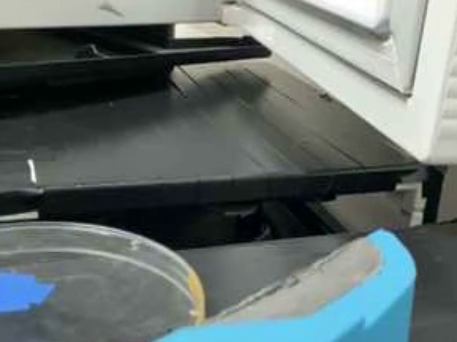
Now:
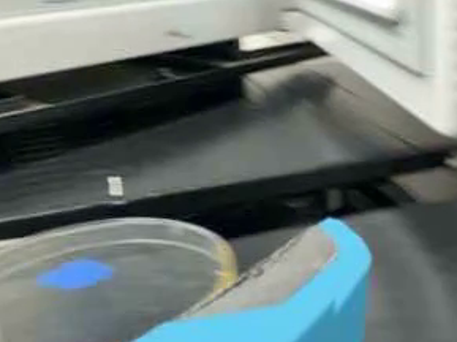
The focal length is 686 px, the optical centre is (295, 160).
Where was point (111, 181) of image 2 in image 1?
[30, 165]
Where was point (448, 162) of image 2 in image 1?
[397, 187]
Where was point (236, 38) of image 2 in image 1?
[172, 24]
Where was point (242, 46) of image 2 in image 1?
[177, 33]
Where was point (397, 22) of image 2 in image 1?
[379, 35]
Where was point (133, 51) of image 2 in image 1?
[60, 20]
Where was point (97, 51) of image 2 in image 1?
[19, 14]
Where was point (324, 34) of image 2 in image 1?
[273, 33]
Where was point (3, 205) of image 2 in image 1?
out of view
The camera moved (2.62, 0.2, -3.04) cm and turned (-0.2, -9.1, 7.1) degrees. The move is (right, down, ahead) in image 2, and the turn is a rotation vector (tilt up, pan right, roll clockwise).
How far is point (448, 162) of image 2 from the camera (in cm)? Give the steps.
Same point in image 1: (397, 187)
Lens distortion: small
Without the rotation = (397, 187) rotated by (0.2, 9.1, -7.1) degrees = (514, 165)
Shift in x = 514 - 448 = 66 px
Pixels from centre = 514 - 295 = 219 px
Depth = (focal length * move right - pixels from centre * move ahead) / shift = (686 * 2.62 - 219 * (-3.04)) / 66 = (1797.32 - (-665.76)) / 66 = 2463.08 / 66 = 37.3 cm
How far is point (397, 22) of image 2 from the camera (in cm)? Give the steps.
Same point in image 1: (379, 35)
Lens distortion: small
Without the rotation = (379, 35) rotated by (0.2, 9.1, -7.1) degrees = (476, 12)
Shift in x = 476 - 397 = 79 px
Pixels from centre = 476 - 295 = 181 px
Depth = (focal length * move right - pixels from centre * move ahead) / shift = (686 * 2.62 - 181 * (-3.04)) / 79 = (1797.32 - (-550.24)) / 79 = 2347.56 / 79 = 29.7 cm
